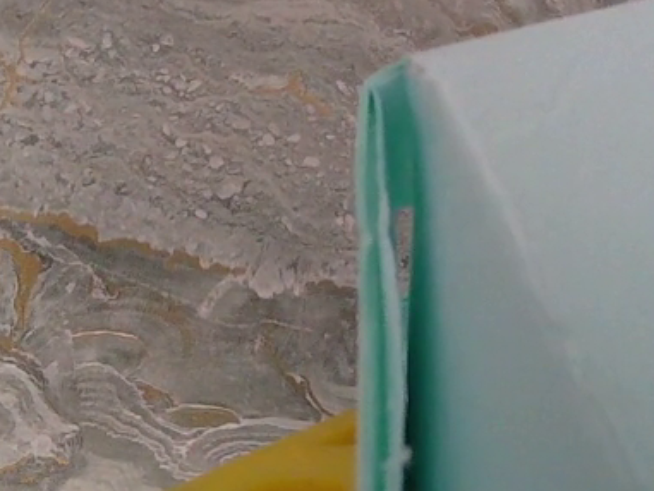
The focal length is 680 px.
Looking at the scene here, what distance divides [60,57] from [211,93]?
1.38 inches

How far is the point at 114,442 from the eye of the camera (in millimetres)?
167

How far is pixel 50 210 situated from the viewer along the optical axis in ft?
0.53

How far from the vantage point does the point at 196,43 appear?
0.17 metres

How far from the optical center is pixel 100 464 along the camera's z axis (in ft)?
0.55

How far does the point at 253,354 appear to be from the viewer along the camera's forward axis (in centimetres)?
17.6

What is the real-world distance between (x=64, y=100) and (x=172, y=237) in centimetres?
4.0

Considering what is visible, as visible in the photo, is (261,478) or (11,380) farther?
(11,380)

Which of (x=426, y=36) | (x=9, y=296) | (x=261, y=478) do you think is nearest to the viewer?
(x=261, y=478)

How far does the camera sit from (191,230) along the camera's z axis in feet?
0.56

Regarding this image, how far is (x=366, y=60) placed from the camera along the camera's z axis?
0.607 ft

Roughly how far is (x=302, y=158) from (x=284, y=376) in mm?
57

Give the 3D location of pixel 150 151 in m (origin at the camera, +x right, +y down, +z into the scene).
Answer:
(-0.042, -0.023, 0.168)

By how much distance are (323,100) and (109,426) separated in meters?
0.10

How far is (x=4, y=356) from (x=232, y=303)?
0.05 meters

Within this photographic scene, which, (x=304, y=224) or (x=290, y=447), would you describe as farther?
(x=304, y=224)

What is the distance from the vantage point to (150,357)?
0.555 ft

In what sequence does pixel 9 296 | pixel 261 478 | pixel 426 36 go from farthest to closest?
pixel 426 36 → pixel 9 296 → pixel 261 478

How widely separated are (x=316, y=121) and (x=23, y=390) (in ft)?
0.31

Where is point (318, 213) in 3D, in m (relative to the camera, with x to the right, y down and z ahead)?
(-0.002, -0.009, 0.181)

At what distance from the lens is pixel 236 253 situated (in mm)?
175

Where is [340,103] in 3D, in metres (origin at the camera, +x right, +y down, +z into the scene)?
(0.004, -0.039, 0.183)
